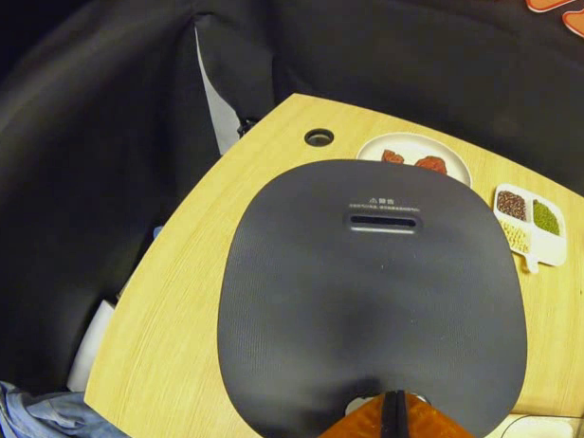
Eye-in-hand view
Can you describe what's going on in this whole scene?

The camera looks down at a light wooden tabletop with a large dark grey, rounded appliance on it that has a slot and a small warning label on top. Behind it are a white plate with reddish-brown pieces and a white divided dish holding what look like beans or grains. Black fabric surrounds the table, and orange gripper tips show at the bottom edge.

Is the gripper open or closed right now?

It looks closed

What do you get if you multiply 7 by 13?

Multiplying 7 by 13 gives 91.

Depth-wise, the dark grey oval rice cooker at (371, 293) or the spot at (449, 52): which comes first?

the dark grey oval rice cooker at (371, 293)

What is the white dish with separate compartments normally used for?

It is normally used to hold small portions of different foods without mixing them.

